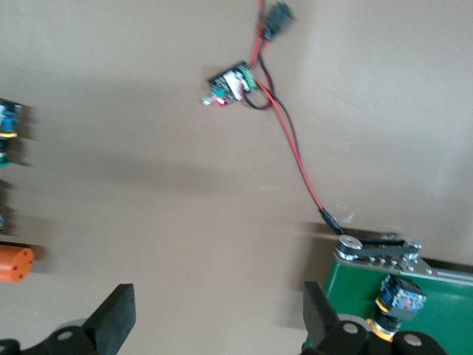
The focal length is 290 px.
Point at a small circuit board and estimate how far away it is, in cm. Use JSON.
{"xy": [227, 85], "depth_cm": 33.0}
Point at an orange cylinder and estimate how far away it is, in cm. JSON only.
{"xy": [17, 259], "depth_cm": 37.2}
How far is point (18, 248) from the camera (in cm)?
38.2
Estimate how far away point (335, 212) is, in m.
0.395
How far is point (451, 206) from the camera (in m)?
0.397
